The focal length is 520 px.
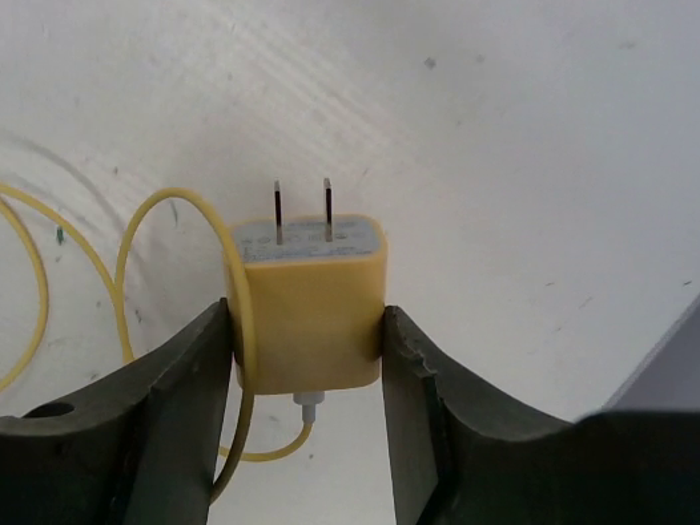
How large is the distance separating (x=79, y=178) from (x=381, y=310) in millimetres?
138

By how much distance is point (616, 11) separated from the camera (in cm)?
22.9

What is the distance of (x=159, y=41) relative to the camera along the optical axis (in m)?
0.193

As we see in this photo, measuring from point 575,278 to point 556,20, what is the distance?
12.0cm

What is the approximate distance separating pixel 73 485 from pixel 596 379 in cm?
28.3

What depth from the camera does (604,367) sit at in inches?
11.11

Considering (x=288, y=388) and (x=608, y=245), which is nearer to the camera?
(x=288, y=388)

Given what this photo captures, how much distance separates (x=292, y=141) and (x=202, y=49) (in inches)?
1.92

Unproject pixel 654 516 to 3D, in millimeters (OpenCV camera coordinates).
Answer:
(18, 15, 32)

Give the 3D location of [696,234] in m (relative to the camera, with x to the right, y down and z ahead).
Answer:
(0.177, -0.014, 0.271)

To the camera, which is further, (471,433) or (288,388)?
(288,388)

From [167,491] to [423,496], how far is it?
0.140 ft

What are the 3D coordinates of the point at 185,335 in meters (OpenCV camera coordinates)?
(-0.037, 0.017, 0.116)

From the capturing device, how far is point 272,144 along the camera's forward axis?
212mm

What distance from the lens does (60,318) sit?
0.213m

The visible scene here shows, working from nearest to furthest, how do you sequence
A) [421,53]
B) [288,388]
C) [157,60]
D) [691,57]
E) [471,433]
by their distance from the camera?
1. [471,433]
2. [288,388]
3. [157,60]
4. [421,53]
5. [691,57]

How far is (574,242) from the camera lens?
256 millimetres

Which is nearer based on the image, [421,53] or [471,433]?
[471,433]

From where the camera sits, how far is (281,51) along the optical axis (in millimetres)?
203

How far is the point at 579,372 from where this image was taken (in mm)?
279

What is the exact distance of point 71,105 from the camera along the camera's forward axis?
0.192 metres

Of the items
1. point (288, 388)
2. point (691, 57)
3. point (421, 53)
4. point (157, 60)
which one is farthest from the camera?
point (691, 57)

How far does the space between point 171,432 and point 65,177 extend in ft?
0.495
